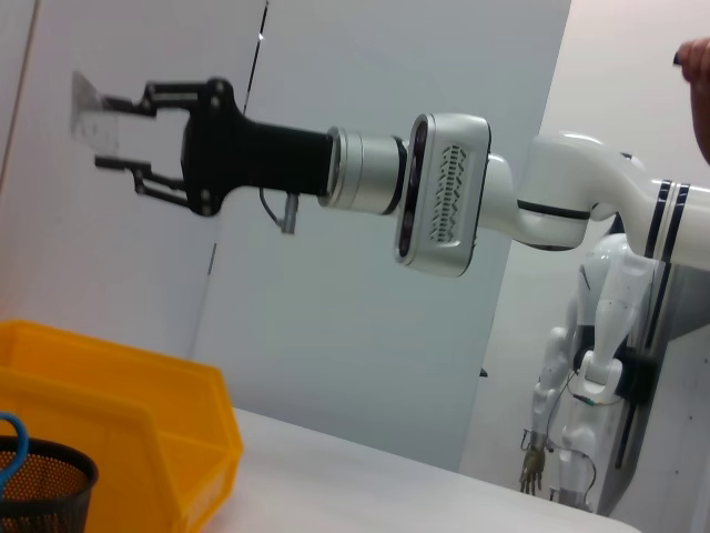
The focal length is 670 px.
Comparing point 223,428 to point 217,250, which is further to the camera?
point 217,250

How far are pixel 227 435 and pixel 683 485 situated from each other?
1.716m

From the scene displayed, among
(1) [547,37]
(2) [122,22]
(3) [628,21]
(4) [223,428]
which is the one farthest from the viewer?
(3) [628,21]

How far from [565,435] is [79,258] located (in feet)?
4.864

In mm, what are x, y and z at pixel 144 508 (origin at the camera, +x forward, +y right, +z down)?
(426, -126, 149)

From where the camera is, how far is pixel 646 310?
6.421 feet

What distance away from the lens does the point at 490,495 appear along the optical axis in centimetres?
75.8

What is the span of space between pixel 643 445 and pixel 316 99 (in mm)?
1475

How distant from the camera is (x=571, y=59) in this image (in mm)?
2499

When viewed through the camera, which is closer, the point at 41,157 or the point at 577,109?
the point at 41,157

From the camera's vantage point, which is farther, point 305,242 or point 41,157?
point 305,242

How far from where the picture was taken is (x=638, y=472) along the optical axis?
1881 mm

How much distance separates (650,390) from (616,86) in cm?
117.0

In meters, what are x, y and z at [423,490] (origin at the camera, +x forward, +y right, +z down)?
(0.727, 0.081, 0.236)

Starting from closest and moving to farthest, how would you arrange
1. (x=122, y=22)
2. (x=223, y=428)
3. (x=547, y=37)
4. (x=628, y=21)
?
(x=223, y=428)
(x=122, y=22)
(x=547, y=37)
(x=628, y=21)

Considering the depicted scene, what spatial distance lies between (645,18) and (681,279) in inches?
43.74

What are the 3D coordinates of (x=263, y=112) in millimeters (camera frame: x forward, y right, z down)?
(915, -113, -212)

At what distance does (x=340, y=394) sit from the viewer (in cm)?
92.6

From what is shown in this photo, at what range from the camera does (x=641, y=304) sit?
196.3 cm

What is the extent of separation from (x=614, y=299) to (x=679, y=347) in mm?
244

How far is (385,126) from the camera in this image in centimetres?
91.0

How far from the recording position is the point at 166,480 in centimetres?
42.0

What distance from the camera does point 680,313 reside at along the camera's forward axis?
186.5cm
